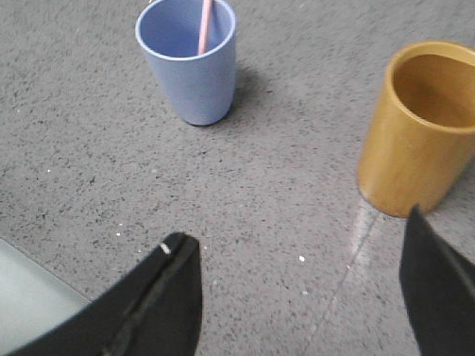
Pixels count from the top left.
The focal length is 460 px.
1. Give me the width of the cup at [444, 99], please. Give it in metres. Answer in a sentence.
The span of the cup at [444, 99] from edge to edge is 0.077 metres.
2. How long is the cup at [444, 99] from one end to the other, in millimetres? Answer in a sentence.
At full length, the cup at [444, 99] measures close to 148 millimetres.
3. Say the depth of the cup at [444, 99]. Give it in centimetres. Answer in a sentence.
The camera is separated from the cup at [444, 99] by 36.4 centimetres.
